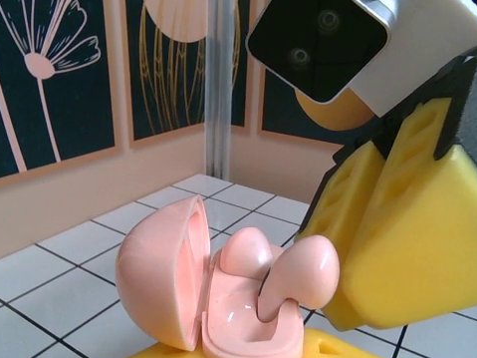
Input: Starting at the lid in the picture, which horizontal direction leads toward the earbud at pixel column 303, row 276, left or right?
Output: right
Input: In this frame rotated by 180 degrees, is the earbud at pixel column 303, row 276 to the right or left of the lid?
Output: left
